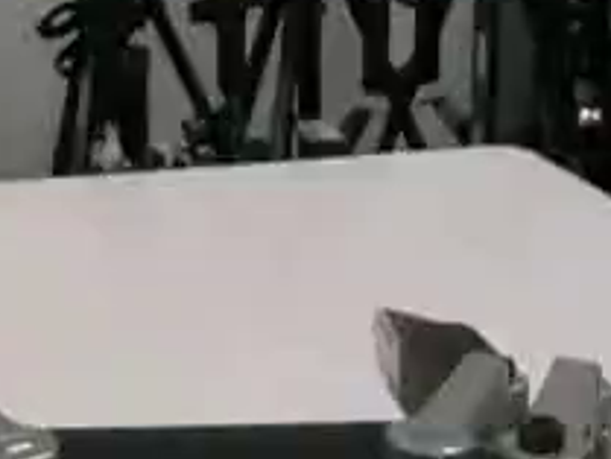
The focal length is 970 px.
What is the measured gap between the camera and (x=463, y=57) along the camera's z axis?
157.9 cm

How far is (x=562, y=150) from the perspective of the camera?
1.29 metres

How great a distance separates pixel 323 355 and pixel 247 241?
0.14m

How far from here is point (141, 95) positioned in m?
1.09

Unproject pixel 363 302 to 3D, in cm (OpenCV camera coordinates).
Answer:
(2.8, 3.6, 50.6)

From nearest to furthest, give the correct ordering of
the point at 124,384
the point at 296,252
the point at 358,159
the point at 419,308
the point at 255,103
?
1. the point at 124,384
2. the point at 419,308
3. the point at 296,252
4. the point at 358,159
5. the point at 255,103

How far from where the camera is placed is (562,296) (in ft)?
1.70

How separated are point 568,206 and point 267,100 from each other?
27.74 inches

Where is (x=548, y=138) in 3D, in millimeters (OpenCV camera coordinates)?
(310, -120, 1308)

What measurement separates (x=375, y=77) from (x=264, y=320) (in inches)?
37.67

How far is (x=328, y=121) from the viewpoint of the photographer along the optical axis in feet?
4.71

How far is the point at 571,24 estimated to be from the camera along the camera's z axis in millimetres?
1353

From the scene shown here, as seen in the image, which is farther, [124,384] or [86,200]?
[86,200]

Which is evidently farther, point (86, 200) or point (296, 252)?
point (86, 200)

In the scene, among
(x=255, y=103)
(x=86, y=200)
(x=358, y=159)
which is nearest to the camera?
(x=86, y=200)

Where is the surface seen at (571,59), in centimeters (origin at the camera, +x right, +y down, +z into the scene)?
(35.2, -23.0, 134.5)

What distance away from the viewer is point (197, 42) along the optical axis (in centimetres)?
152.8

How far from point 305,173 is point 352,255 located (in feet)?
0.52

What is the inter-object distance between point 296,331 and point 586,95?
0.96 meters

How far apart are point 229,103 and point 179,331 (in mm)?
793

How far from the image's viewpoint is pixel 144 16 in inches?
42.29

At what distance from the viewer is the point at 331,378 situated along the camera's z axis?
0.43 m
